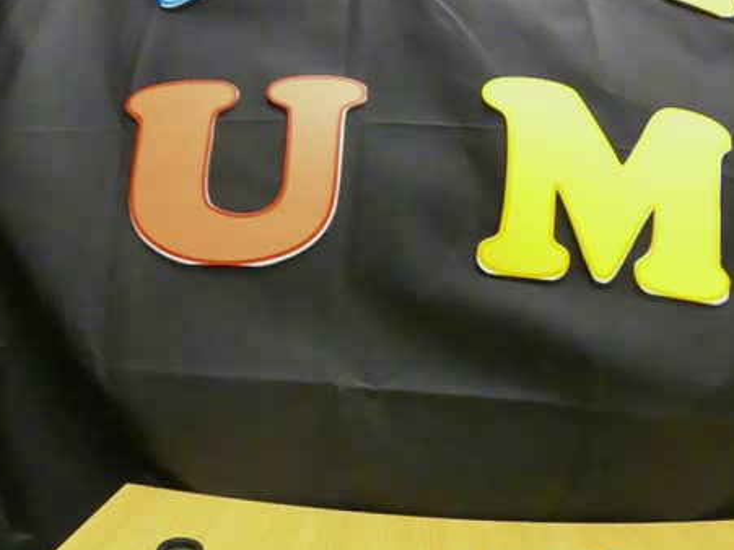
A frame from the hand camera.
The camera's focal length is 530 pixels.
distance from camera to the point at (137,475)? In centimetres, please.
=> 61 cm
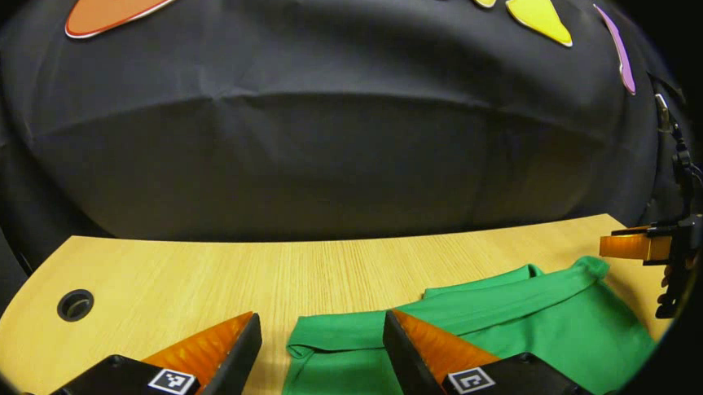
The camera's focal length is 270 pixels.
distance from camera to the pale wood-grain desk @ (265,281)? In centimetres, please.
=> 21 cm
